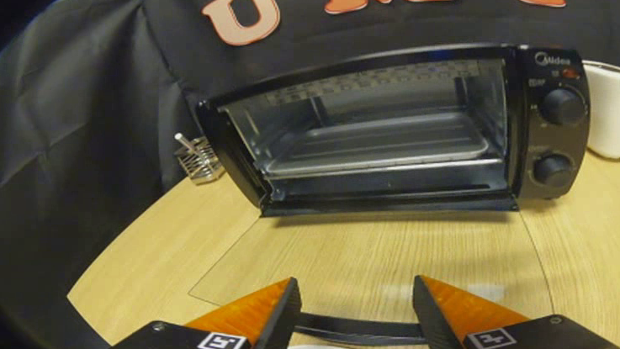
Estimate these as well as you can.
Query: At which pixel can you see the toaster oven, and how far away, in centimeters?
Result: (389,127), 34.7 cm
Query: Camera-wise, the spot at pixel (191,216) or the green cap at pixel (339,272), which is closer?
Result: No green cap in view
